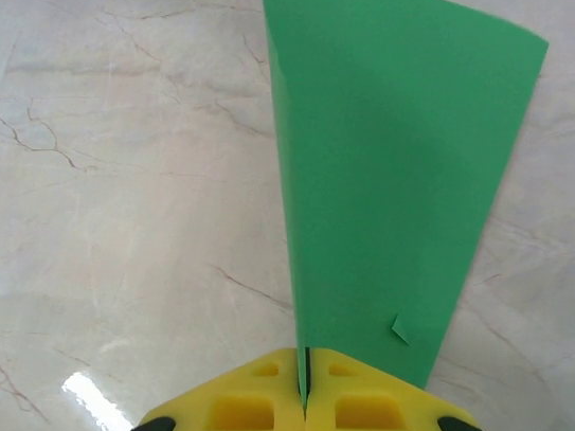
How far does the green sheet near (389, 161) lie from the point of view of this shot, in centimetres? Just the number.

12.8

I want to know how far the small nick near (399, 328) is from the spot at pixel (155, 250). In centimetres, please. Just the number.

7.7

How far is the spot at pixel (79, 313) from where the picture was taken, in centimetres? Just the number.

12.9

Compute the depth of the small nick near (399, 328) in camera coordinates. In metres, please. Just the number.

0.112

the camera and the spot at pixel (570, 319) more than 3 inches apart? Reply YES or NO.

YES

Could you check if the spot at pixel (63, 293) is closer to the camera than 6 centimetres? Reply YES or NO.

NO

